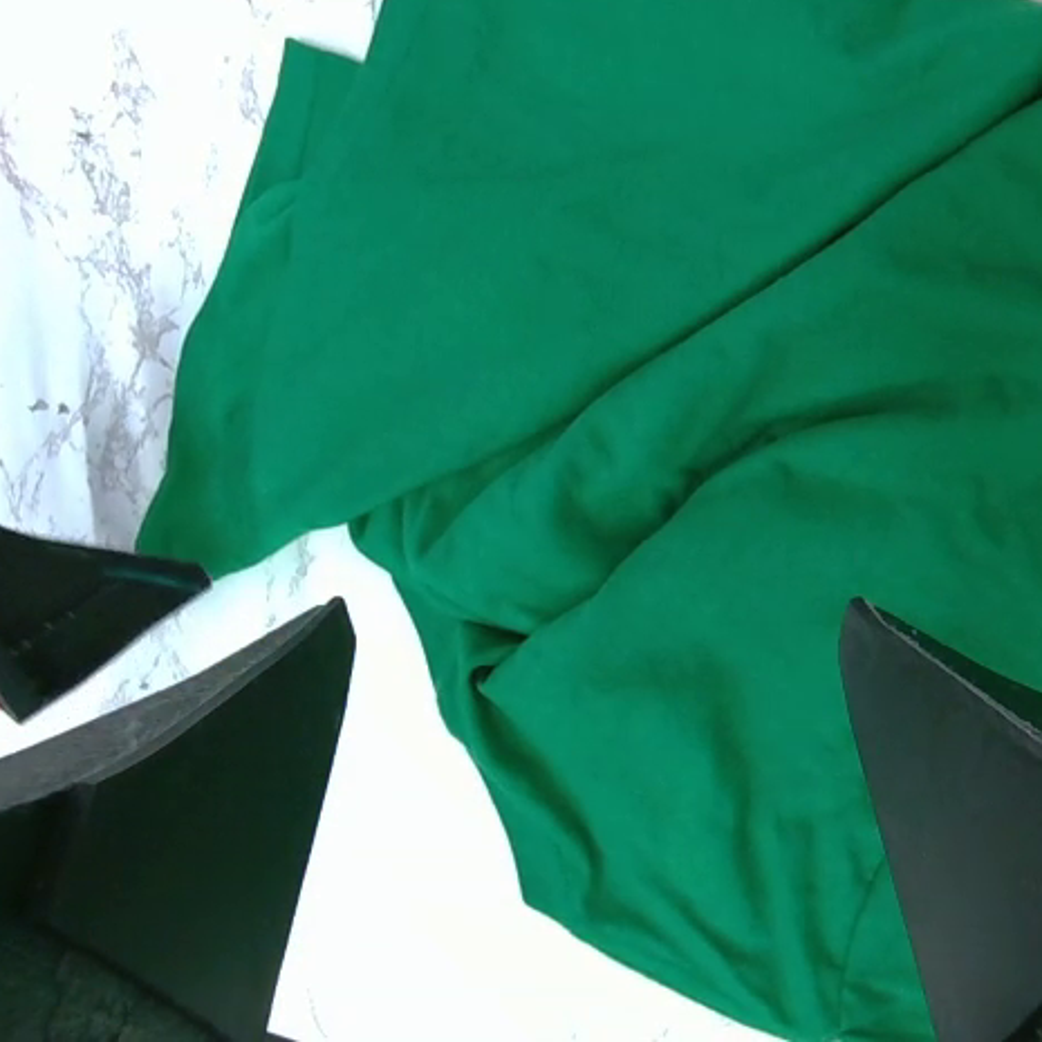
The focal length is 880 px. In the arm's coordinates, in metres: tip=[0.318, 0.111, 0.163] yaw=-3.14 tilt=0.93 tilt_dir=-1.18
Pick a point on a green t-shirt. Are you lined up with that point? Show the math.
Green t-shirt: at (689, 308)
Going straight down, the gripper lands at: (795, 560)
Offset right in the picture ≈ -0.030 m
Offset up in the picture ≈ 0.079 m
Picture right, in the arm's axes = (cos(yaw), sin(yaw)) = (cos(-3.14), sin(-3.14)) = (-1.000, -0.002)
Picture up, in the arm's axes = (-sin(yaw), cos(yaw)) = (0.002, -1.000)
Move = offset right × picture right + offset up × picture up = -0.030 × (-1.000, -0.002) + 0.079 × (0.002, -1.000) = (0.030, -0.079) m
New position = tip + move = (0.318, 0.111) + (0.030, -0.079) = (0.348, 0.032) m
Length of the move = √(0.030² + (-0.079)²) = 0.085 m
Lined up (within 0.02 m)? 0.085 ≥ 0.02, so no
